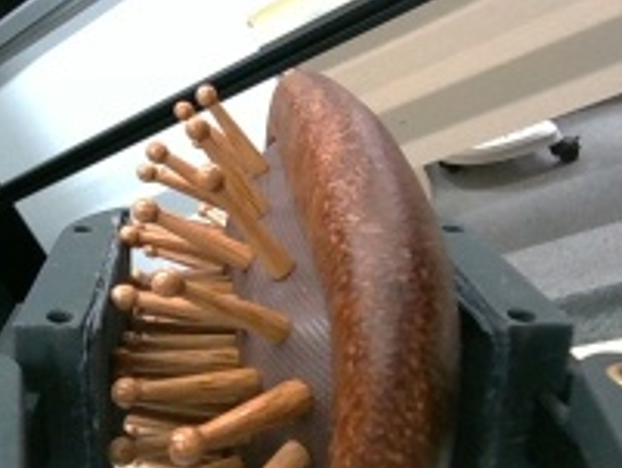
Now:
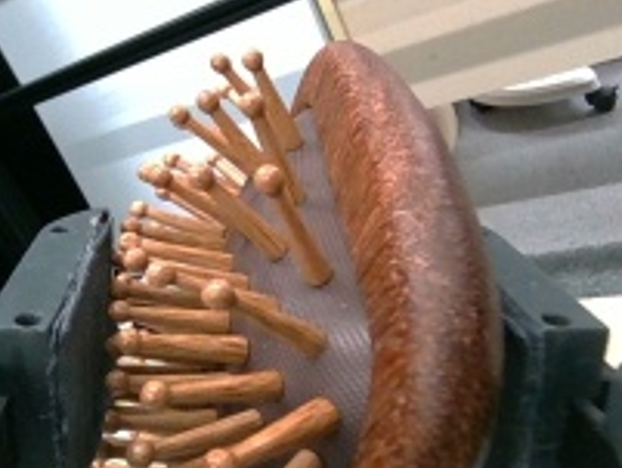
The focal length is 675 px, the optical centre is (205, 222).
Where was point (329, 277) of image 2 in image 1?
moved
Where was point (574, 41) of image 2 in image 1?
[534, 97]
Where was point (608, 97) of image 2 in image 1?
[571, 147]
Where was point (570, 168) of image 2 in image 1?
[547, 219]
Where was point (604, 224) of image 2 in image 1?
[589, 270]
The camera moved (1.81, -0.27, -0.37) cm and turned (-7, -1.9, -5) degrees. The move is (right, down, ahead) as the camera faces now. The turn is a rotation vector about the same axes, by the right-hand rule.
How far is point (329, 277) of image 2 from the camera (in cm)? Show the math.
Same point in image 1: it moved, so can't triangulate
Depth ~ 9.1 cm
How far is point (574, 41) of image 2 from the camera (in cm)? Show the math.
Same point in image 1: (534, 97)
Lens distortion: small
Without the rotation = (534, 97) rotated by (7, 1.9, 5) degrees = (586, 38)
Parallax in x = 586 - 574 = 12 px
Pixels from centre = 586 - 205 = 381 px
Depth = (focal length * move right - pixels from centre * move ahead) / parallax = (675 * 1.81 - 381 * (-0.37)) / 12 = (1221.75 - (-140.97)) / 12 = 1362.72 / 12 = 113.6 cm
